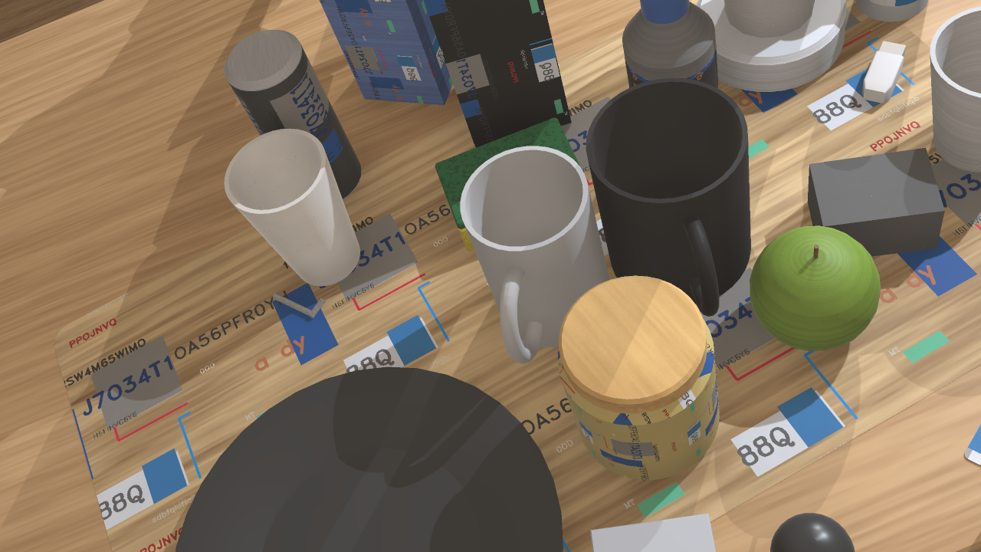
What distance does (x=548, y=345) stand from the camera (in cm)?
69.2

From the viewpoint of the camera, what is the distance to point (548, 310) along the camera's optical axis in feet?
2.149

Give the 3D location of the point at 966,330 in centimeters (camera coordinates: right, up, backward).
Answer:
(28.1, -3.2, -63.9)

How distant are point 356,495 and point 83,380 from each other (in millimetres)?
233

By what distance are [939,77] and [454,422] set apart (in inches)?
14.01

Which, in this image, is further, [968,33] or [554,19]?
[554,19]

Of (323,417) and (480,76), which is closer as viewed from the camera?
(323,417)

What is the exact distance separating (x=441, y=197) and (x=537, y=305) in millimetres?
162

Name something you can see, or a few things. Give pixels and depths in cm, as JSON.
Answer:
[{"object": "cup", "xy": [303, 221], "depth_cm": 68.7}, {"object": "mug", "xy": [674, 161], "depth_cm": 70.6}]

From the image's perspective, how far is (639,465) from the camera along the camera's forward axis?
609mm

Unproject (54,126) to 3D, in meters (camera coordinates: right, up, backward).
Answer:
(-0.366, 0.126, -0.911)

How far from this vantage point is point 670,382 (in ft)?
1.809

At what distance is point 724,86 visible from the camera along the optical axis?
30.67 inches

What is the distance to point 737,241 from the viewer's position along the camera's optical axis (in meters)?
0.656

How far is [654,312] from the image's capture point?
1.888 ft

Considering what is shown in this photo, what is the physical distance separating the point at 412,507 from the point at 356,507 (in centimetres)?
3.5

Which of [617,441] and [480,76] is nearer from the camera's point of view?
[617,441]

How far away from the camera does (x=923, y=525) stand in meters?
0.585
